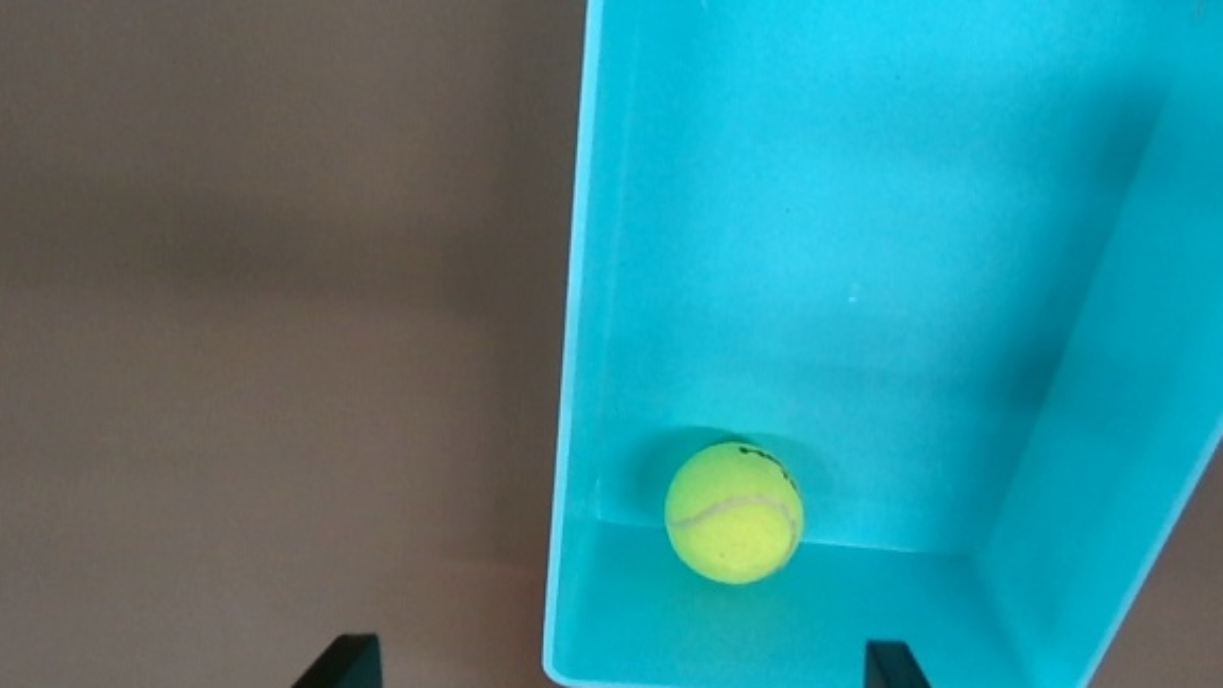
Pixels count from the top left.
Question: Determine whether the tennis ball is narrower than 30mm.
[1] Yes [2] No
Answer: 2

